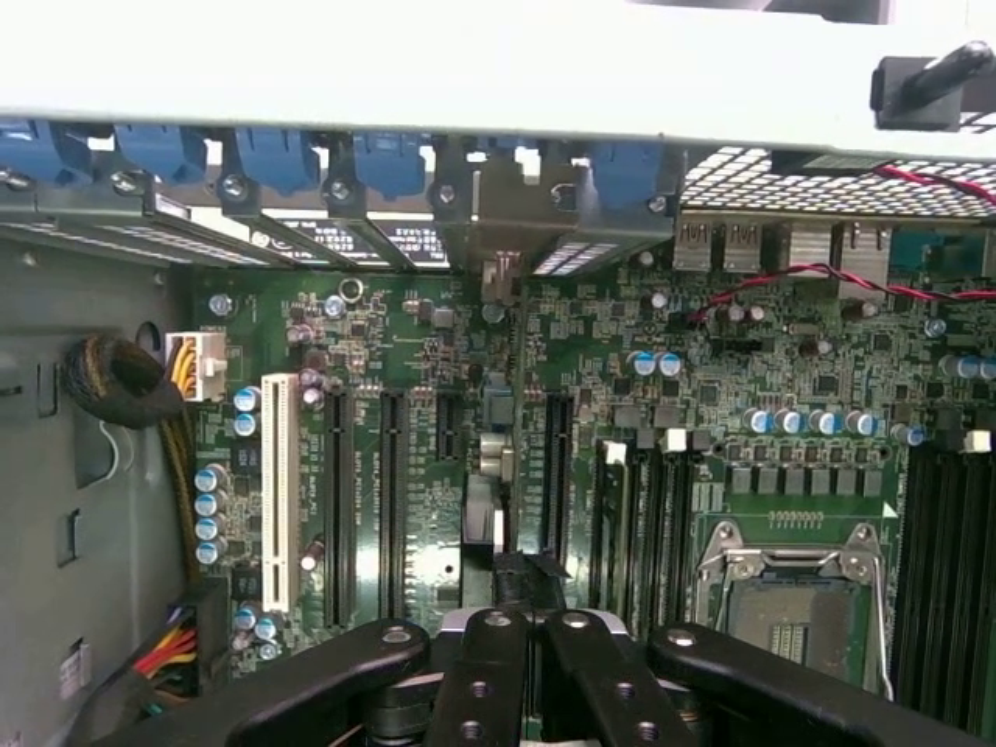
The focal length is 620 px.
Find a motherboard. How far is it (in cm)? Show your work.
Location: (701, 459)
Edges: (197, 453), (911, 475)
Apparent size = sqrt((911 - 197)^2 + (475 - 453)^2) = 714 px
Real size: about 27.6 cm
Distance = focal length * real size / apparent size = 620 * 27.6 / 714 = 24.0 cm
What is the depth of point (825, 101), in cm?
7.8
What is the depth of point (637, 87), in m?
0.077
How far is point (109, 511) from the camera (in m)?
0.189
